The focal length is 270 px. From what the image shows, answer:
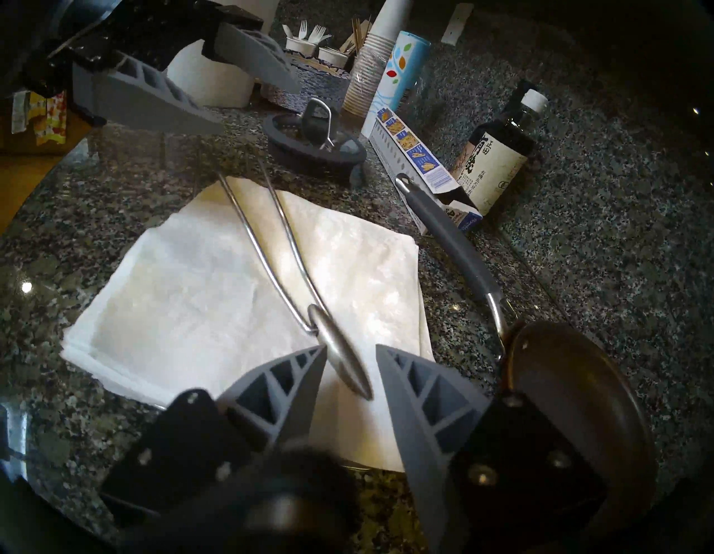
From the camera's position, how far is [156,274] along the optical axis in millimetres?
121

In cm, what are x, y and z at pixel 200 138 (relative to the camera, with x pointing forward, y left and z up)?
(32.8, 19.8, 17.9)

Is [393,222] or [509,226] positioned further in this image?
[509,226]

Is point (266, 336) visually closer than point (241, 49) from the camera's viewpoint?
Yes

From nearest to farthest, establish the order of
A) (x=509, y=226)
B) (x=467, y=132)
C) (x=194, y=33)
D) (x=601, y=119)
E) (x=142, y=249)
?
(x=142, y=249), (x=194, y=33), (x=601, y=119), (x=509, y=226), (x=467, y=132)

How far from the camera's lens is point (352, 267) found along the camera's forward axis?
0.18 m

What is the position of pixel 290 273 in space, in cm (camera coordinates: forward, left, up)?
(16.1, 3.7, 0.1)

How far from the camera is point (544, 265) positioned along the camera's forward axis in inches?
14.54

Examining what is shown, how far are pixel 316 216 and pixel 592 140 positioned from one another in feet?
1.27

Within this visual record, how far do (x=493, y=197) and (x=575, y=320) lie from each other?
0.20 metres

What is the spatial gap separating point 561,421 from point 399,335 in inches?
6.73

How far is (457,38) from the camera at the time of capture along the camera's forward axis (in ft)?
1.74

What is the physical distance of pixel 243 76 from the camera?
1.352 ft

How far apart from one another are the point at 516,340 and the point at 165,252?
0.24 metres

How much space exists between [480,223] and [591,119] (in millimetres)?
224

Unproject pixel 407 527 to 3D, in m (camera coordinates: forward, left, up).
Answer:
(0.124, -0.030, -0.136)

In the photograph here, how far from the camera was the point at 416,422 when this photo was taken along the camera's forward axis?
70mm

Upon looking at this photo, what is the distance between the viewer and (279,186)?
0.31 m

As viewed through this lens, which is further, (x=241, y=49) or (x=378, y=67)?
(x=378, y=67)

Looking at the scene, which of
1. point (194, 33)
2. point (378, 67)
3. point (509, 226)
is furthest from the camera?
point (378, 67)

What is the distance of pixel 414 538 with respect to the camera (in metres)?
0.12

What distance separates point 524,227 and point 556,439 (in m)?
0.43

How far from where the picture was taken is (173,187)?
245 millimetres
